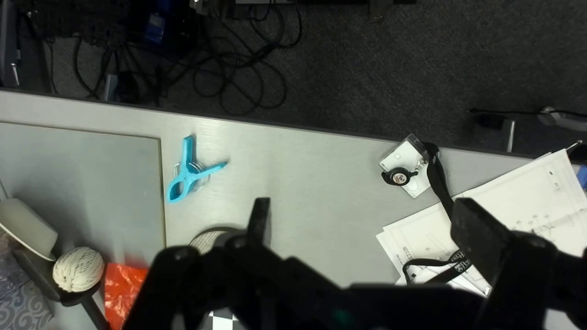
Depth estimate for pixel (168, 220), please. Measure in inches. -> 25 in
Depth estimate for pixel (493, 71), please. Measure in inches. -> 45 in
Depth estimate for pixel (106, 88), please. Measure in inches. -> 52 in
Depth estimate for pixel (459, 299), please. Measure in inches. -> 4 in
Depth estimate for pixel (156, 167), please. Measure in inches. -> 23 in
